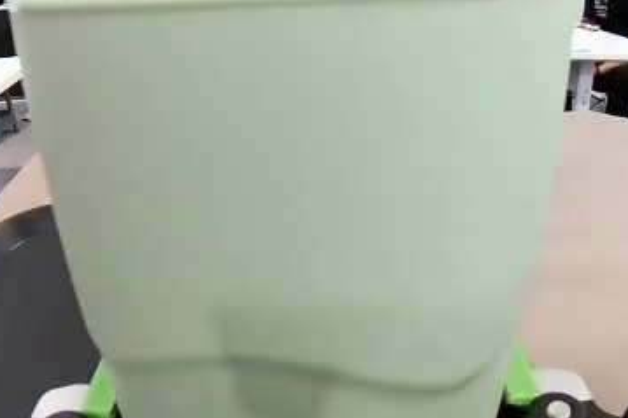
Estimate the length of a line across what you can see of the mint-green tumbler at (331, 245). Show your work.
Actual span ≈ 6.1 cm
Edges: (64, 250), (535, 242)
Span in pixels = √((535 - 64)² + (250 - 242)²) = 471 px
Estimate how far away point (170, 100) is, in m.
0.062
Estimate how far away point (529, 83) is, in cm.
6.7
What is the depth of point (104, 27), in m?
0.060
